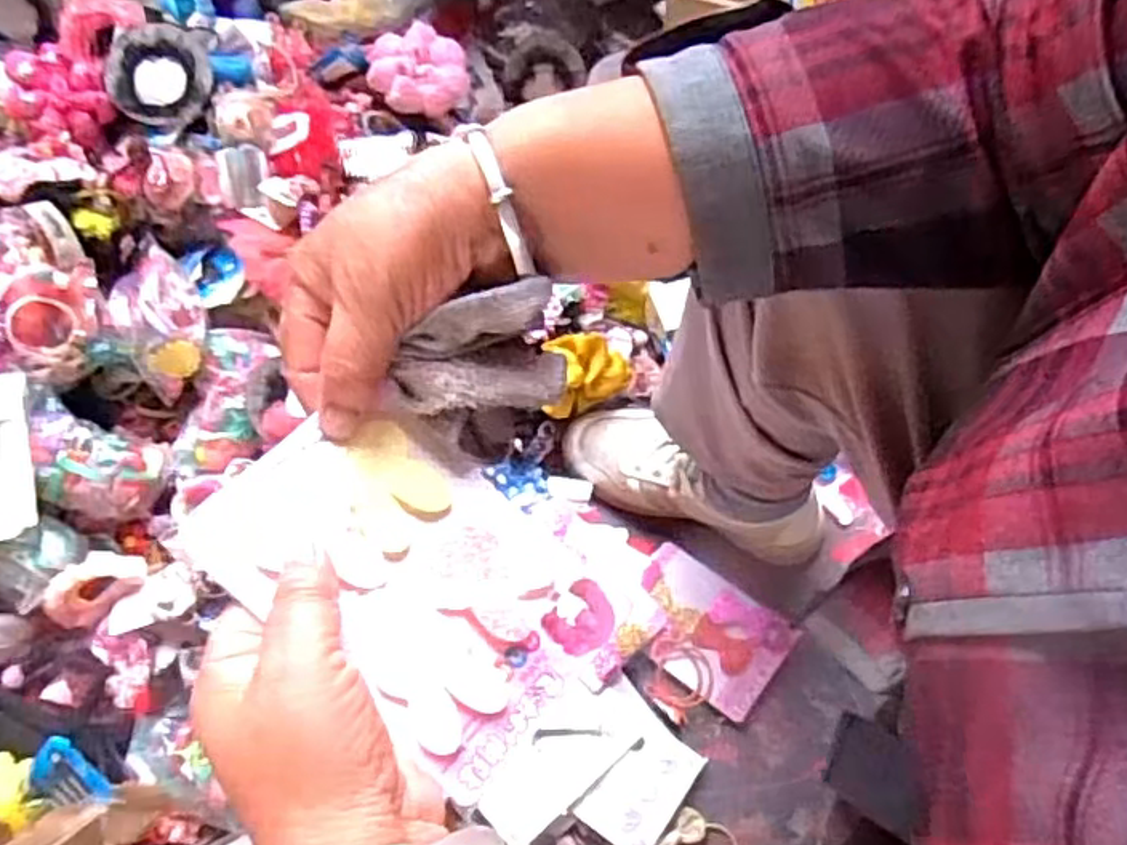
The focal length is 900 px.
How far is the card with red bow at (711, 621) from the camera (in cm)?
77.0
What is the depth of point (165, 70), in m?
0.820
